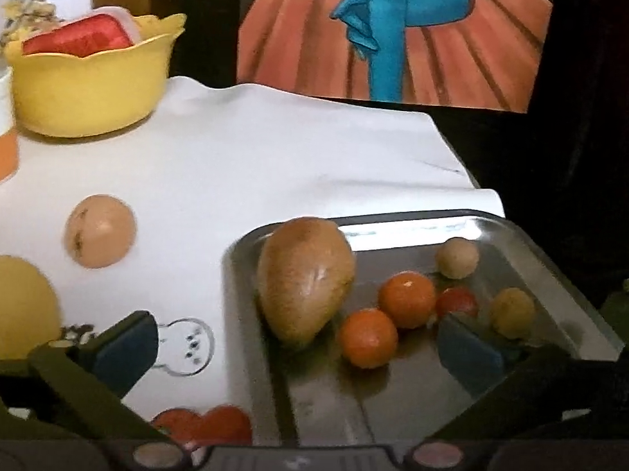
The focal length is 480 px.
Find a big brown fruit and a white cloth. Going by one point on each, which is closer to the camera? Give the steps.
Big brown fruit: pixel (304, 285), depth ≈ 22.7 cm
White cloth: pixel (243, 148), depth ≈ 44.6 cm
Compare the depths: 22.7 < 44.6
Answer: big brown fruit
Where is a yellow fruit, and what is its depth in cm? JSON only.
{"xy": [8, 308], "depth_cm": 18.3}
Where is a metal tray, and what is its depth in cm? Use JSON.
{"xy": [326, 405], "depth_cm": 20.8}
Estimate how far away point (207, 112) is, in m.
0.518
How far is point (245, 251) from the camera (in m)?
0.294
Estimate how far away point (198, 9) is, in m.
0.751
